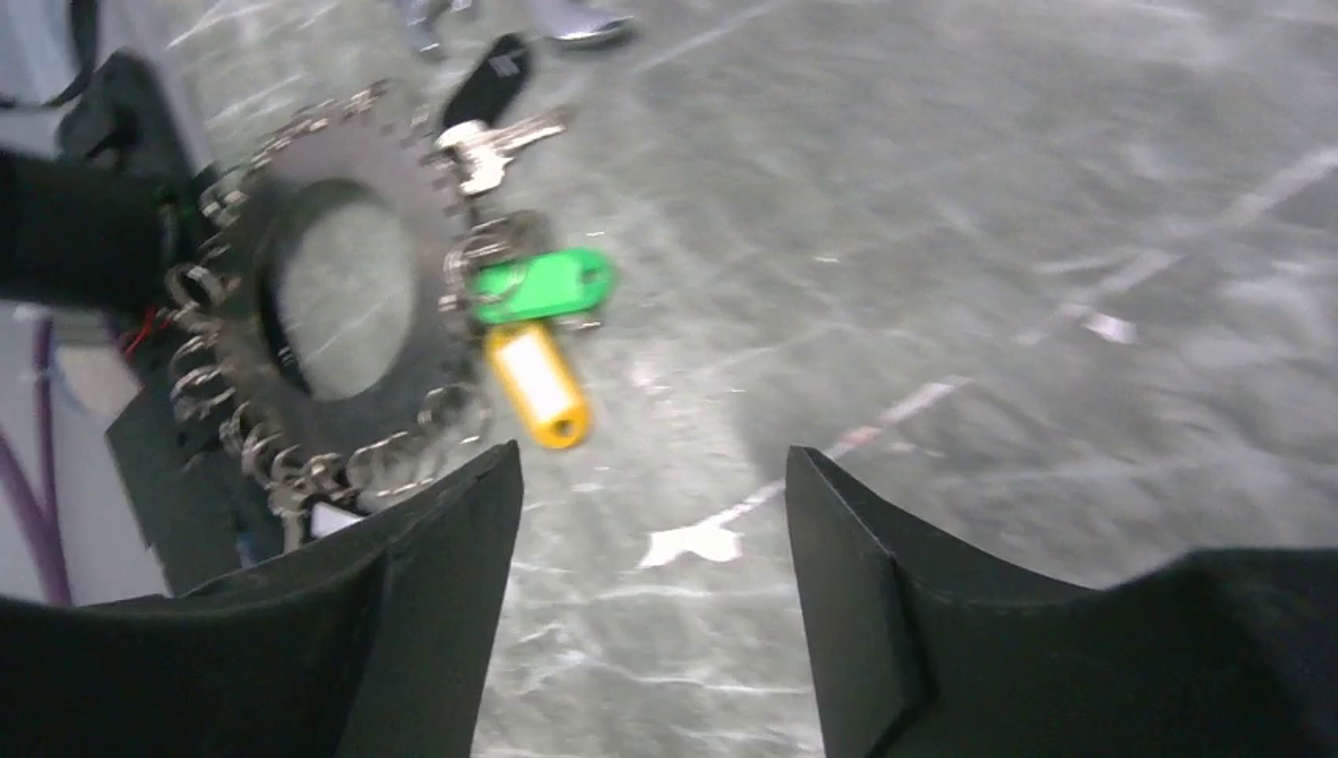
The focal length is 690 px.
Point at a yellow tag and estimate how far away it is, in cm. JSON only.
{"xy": [523, 354], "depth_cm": 23.7}
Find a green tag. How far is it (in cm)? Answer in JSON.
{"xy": [564, 288], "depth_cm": 23.0}
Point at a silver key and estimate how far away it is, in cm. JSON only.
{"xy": [485, 146], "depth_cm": 25.3}
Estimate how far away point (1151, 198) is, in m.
0.171
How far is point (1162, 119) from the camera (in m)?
0.171
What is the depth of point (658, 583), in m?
0.222
